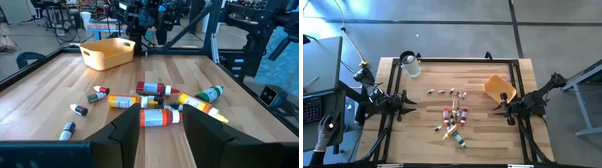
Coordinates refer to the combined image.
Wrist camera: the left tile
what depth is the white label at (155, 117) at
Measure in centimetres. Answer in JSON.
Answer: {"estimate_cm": 30.9}
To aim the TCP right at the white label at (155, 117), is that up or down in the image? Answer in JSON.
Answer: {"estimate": "down"}
